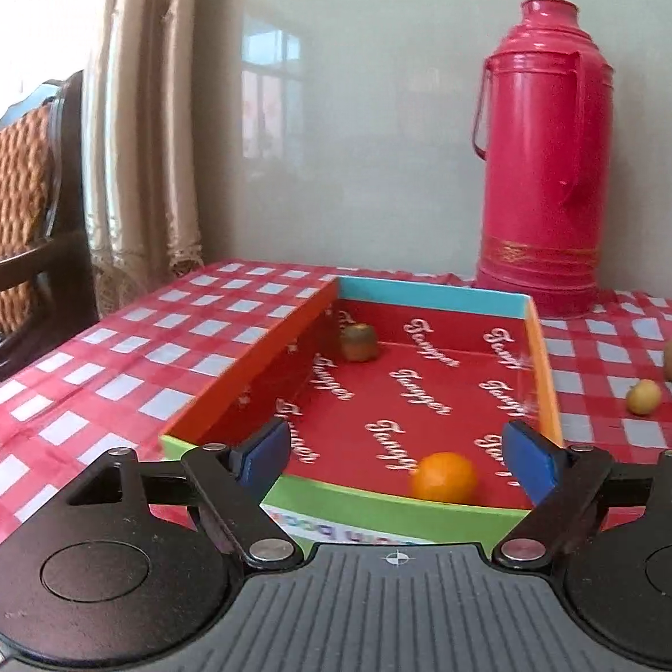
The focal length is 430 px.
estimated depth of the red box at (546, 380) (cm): 21.0
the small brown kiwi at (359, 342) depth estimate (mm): 333
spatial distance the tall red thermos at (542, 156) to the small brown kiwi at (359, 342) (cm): 25.2
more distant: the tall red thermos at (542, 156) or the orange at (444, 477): tall red thermos
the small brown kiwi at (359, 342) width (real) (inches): 1.2
